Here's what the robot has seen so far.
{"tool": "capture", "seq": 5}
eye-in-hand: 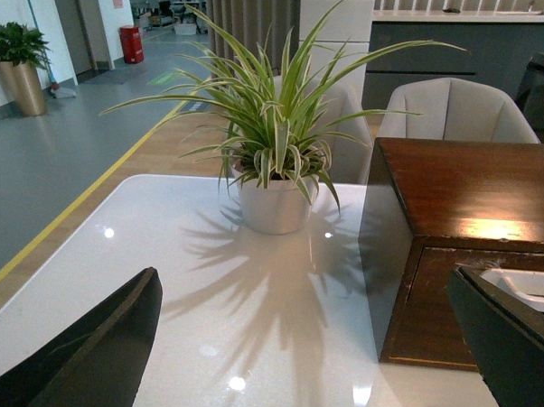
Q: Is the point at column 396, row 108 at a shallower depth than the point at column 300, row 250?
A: nope
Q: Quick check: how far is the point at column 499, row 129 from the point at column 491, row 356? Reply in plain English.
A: 48.5 in or so.
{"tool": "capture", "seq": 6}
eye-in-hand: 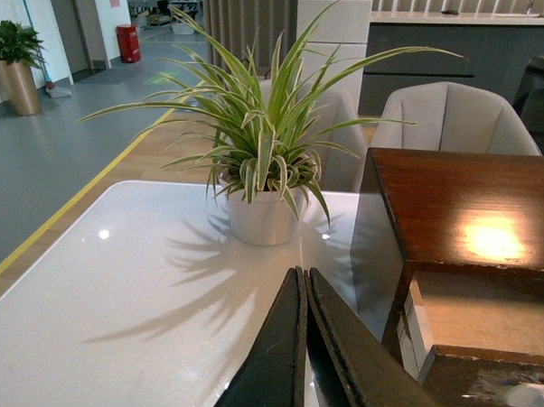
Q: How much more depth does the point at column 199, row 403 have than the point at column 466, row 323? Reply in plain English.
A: The gap is 2.2 in.
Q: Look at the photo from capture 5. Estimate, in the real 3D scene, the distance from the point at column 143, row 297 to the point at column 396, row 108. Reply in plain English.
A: About 45.5 in.
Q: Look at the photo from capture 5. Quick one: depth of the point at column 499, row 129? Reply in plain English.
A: Estimated at 43.3 in.
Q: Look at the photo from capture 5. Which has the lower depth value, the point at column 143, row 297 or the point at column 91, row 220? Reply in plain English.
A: The point at column 143, row 297 sits closer.
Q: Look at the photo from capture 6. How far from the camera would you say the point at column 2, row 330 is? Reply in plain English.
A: 20.3 in.
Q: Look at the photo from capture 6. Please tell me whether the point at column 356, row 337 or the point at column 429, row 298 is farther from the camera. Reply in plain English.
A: The point at column 429, row 298 is the farther one.
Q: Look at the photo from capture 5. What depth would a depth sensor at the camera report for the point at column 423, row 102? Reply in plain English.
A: 44.7 in from the camera.
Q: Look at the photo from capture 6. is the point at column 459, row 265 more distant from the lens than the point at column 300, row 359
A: yep
